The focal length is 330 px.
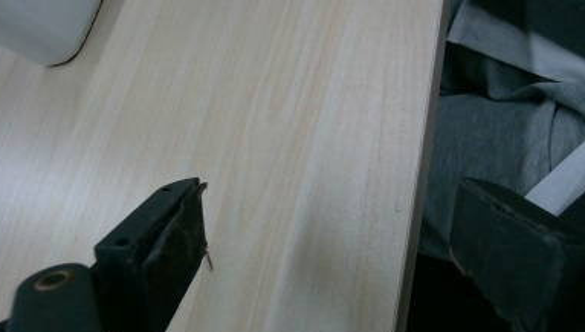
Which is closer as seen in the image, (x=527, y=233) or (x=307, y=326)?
(x=527, y=233)

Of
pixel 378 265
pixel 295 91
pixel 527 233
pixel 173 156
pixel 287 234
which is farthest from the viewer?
pixel 173 156

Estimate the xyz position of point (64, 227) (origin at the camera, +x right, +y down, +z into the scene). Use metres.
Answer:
(-0.143, 0.039, 0.210)

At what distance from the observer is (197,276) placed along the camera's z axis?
14.7cm

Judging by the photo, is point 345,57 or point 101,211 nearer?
point 345,57

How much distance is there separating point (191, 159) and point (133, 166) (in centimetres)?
4.6

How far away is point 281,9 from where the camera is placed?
176 millimetres

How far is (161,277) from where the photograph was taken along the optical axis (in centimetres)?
7.3

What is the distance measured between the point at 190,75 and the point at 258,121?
0.067m

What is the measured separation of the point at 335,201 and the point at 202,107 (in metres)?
0.097

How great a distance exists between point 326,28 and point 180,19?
115 mm

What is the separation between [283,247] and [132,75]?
0.567 feet

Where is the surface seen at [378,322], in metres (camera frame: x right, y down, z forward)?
(0.028, 0.050, 0.105)

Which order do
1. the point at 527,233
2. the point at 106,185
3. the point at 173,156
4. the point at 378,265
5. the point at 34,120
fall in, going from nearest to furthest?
the point at 527,233, the point at 378,265, the point at 173,156, the point at 106,185, the point at 34,120

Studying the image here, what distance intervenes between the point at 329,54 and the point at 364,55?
0.68 inches

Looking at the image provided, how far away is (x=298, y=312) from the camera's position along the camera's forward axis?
0.391 ft

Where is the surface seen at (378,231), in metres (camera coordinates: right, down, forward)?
(0.030, 0.023, 0.115)

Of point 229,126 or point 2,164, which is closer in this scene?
point 229,126

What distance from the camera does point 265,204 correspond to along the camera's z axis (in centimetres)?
14.1

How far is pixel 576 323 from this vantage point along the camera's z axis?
0.059 m

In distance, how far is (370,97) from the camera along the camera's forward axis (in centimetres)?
13.3

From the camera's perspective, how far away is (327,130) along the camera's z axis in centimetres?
13.8

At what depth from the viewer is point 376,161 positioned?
123mm
